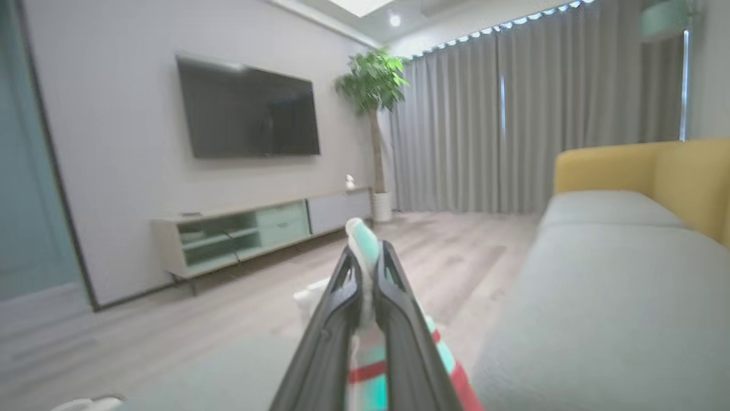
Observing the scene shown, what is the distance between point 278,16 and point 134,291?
2.478m

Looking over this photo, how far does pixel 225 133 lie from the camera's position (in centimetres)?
209.1

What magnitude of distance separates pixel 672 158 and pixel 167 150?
10.016 ft

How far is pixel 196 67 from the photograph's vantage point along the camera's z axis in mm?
1899

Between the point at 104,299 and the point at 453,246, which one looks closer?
the point at 104,299

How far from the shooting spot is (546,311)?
556 mm

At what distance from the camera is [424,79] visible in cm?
356.7

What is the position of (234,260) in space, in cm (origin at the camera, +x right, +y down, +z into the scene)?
(-90.1, 22.1, 192.8)

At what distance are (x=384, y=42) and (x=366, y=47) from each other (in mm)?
413

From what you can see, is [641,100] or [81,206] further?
[641,100]

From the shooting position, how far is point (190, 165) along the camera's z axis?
1965 millimetres

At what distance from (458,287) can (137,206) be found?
1.998m

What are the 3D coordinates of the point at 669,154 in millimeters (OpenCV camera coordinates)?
(1768, -431, 1553)

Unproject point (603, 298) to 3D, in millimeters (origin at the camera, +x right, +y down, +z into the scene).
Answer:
(482, 143, 557)

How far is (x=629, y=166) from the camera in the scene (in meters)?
1.919

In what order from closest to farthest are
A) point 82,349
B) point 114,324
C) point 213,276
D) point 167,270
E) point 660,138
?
1. point 82,349
2. point 114,324
3. point 167,270
4. point 213,276
5. point 660,138

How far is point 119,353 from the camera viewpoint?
47.28 inches

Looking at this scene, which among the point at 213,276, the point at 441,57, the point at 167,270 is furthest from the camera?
the point at 441,57

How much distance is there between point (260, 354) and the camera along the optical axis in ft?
1.652

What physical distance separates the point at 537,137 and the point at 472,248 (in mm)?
1720

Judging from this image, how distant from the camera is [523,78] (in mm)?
2915

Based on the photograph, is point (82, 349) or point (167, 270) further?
point (167, 270)

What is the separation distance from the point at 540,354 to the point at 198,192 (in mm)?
2210
